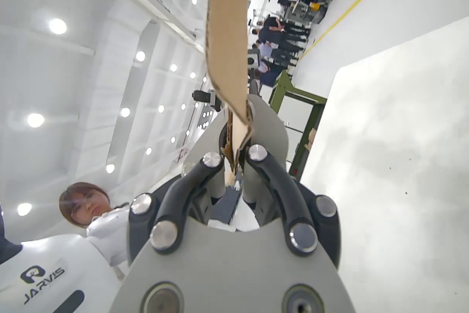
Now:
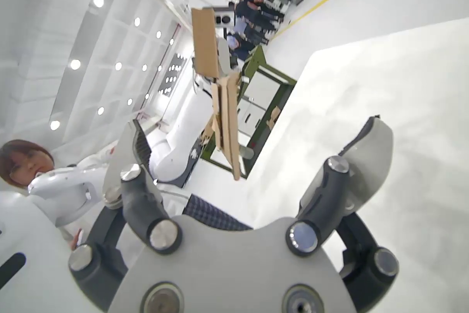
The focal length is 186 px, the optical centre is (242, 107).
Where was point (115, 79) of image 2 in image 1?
[159, 120]
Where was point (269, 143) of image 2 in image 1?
[309, 168]
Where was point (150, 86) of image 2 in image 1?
[189, 123]
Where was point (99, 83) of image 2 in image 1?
[146, 126]
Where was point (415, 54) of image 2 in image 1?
[444, 54]
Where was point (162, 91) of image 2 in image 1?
[200, 126]
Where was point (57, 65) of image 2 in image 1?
[111, 115]
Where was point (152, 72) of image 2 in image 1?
[190, 109]
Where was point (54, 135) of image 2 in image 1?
[110, 178]
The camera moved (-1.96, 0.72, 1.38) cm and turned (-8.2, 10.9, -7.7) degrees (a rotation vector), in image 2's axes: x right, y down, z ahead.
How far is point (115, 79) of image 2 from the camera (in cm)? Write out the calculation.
In image 1: (159, 120)
Lens distortion: small
Without the rotation = (159, 120) rotated by (8.2, -10.9, 7.7) degrees = (112, 78)
Disparity in x = 112 - 115 = -3 px, too small to triangulate
Depth by eye ≈ 483.6 cm
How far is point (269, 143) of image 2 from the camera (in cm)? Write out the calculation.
In image 1: (309, 168)
Lens distortion: small
Without the rotation = (309, 168) rotated by (8.2, -10.9, 7.7) degrees = (263, 143)
Disparity in x = 263 - 269 = -6 px, too small to triangulate
Depth by eye ≈ 66.8 cm
